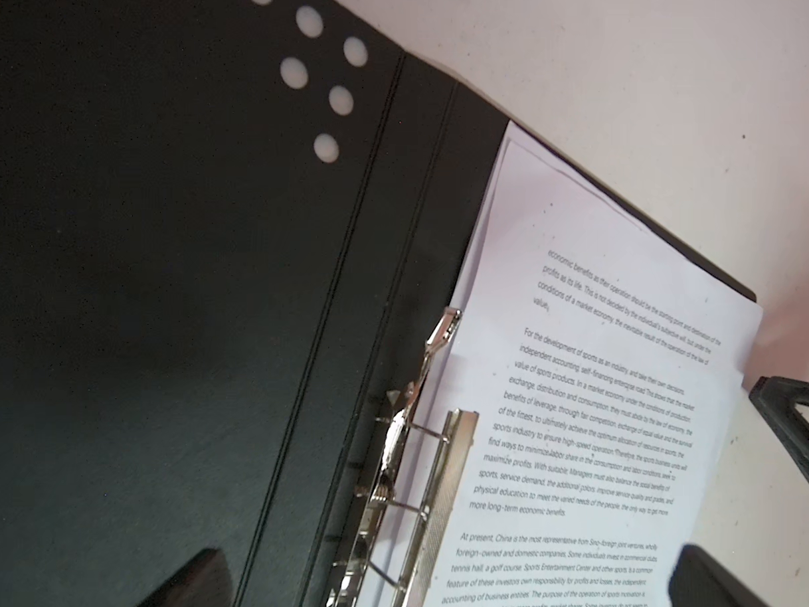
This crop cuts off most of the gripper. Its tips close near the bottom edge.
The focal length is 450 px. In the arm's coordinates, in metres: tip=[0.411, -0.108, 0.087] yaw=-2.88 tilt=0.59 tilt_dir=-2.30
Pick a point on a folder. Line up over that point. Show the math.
Folder: at (135, 252)
Going straight down, the gripper lands at: (334, 452)
Error right in the picture ≈ -0.052 m
Error up in the picture ≈ 0.065 m
Picture right, in the arm's axes = (cos(yaw), sin(yaw)) = (cos(-2.88), sin(-2.88)) = (-0.966, -0.259)
Picture up, in the arm's axes = (-sin(yaw), cos(yaw)) = (0.259, -0.966)
Move = error right × picture right + error up × picture up = -0.052 × (-0.966, -0.259) + 0.065 × (0.259, -0.966) = (0.067, -0.049) m
Target = tip + move = (0.411, -0.108) + (0.067, -0.049) = (0.478, -0.157) m
Length of the move = √(0.067² + (-0.049)²) = 0.083 m
Lined up to begin with (within 0.02 m)? 0.083 ≥ 0.02, so no
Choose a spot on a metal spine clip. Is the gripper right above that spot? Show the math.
Metal spine clip: at (378, 495)
Going straight down, the gripper lands at: (334, 452)
Error right in the picture ≈ 0.013 m
Error up in the picture ≈ -0.015 m
Picture right, in the arm's axes = (cos(yaw), sin(yaw)) = (cos(-2.88), sin(-2.88)) = (-0.966, -0.259)
Picture up, in the arm's axes = (-sin(yaw), cos(yaw)) = (0.259, -0.966)
Move = error right × picture right + error up × picture up = 0.013 × (-0.966, -0.259) + (-0.015) × (0.259, -0.966) = (-0.016, 0.011) m
Target = tip + move = (0.411, -0.108) + (-0.016, 0.011) = (0.395, -0.097) m
Length of the move = √((-0.016)² + 0.011²) = 0.019 m
Lined up (within 0.02 m)? 0.019 < 0.02, so yes
